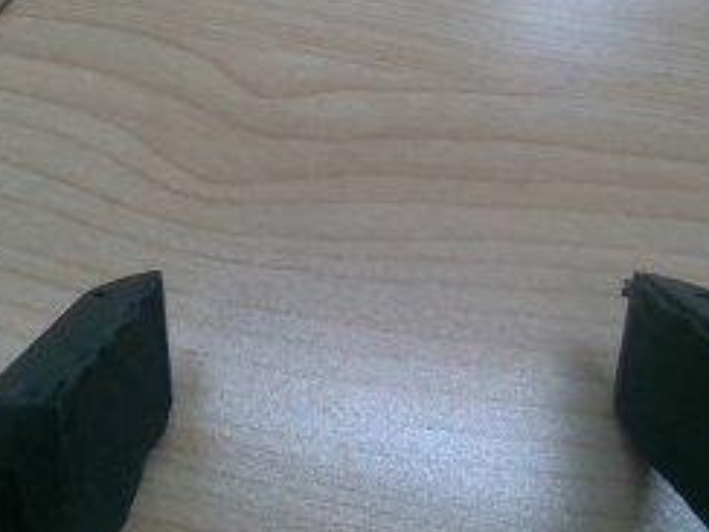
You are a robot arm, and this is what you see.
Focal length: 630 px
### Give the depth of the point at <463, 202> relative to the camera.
129 mm

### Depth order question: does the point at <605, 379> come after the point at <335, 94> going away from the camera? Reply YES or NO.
NO

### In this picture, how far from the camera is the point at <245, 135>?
135 mm

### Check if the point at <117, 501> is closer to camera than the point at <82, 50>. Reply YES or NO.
YES

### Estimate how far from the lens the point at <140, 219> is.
124 mm

